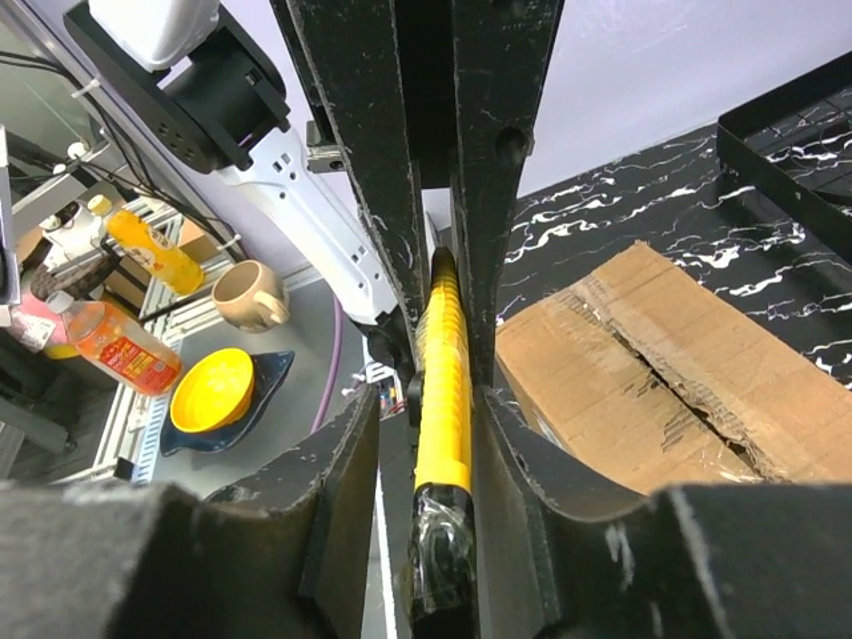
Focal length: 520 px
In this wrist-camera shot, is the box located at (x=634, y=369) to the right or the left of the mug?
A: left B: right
B
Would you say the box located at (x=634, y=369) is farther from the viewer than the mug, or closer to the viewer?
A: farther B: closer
B
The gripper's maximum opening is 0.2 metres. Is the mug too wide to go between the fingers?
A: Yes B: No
B
